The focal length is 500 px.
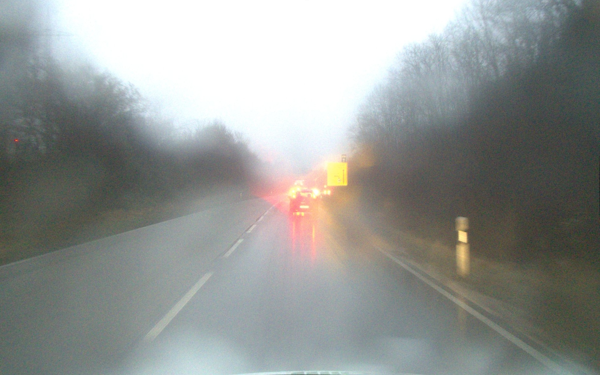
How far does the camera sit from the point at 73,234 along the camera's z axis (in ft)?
52.8

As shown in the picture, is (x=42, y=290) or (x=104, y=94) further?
(x=104, y=94)

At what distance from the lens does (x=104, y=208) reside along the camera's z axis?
24173 millimetres

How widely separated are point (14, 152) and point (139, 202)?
11.2m

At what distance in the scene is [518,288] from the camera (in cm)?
780

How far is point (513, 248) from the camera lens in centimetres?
1752

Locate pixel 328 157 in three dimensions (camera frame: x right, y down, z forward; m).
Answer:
(2.69, -2.90, 57.72)

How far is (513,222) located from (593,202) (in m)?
5.80

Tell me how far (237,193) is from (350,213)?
13.3 meters

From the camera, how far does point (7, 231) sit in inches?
581

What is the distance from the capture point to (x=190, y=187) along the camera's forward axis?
46.6 m

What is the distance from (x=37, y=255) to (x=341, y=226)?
4792cm

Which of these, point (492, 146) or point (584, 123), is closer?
point (584, 123)

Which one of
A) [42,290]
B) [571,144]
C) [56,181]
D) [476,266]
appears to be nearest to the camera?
[42,290]

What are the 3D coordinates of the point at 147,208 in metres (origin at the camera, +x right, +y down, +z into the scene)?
(-9.44, 1.37, 30.15)

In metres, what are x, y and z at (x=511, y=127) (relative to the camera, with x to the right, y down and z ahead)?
(6.95, -1.82, 16.98)

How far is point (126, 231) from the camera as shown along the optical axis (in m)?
16.7

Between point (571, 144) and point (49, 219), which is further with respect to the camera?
point (49, 219)

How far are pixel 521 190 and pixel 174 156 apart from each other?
3345cm

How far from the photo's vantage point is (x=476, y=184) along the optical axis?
22379 mm

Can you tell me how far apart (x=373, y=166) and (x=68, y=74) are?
37.4 metres

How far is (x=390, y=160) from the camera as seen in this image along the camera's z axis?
3933 cm

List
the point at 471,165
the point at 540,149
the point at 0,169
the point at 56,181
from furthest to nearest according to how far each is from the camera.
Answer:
the point at 56,181, the point at 471,165, the point at 0,169, the point at 540,149
